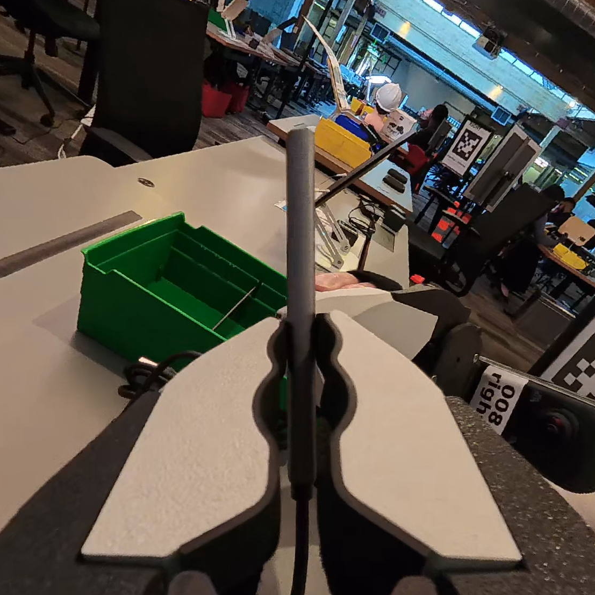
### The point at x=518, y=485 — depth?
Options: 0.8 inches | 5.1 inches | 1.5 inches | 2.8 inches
2.8 inches

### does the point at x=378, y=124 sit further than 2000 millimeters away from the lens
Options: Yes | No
Yes

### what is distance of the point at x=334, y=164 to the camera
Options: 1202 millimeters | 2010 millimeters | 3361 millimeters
2010 millimeters

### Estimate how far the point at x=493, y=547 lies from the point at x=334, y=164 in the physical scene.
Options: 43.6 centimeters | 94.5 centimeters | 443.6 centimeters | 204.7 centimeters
204.7 centimeters

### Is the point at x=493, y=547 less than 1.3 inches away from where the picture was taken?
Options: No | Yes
No

